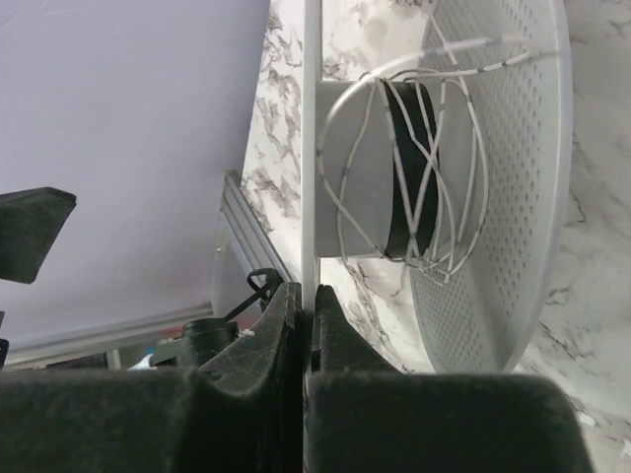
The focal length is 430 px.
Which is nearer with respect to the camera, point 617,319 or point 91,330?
point 617,319

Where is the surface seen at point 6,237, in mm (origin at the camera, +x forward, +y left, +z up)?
(198, 142, -1)

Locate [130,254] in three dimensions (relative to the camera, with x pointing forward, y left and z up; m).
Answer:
(0.659, 0.282, -0.028)

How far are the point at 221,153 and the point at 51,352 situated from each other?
41.1 centimetres

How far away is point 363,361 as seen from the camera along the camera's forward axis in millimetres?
81

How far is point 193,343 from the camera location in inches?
15.65

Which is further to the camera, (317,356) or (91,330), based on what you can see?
(91,330)

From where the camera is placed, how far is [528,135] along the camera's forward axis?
118 millimetres

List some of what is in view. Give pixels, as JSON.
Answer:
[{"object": "black band", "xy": [404, 148]}]

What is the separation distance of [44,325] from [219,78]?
0.47m

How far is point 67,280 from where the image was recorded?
2.094 feet

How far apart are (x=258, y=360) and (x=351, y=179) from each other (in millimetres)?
98

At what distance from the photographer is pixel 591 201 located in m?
0.20

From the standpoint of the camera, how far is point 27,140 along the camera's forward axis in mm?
494

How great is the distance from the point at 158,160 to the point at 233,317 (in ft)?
0.83

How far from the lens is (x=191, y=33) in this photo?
0.49 metres

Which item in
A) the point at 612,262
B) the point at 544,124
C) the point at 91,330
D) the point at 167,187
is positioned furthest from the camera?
the point at 91,330

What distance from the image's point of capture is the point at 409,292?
31.5 cm
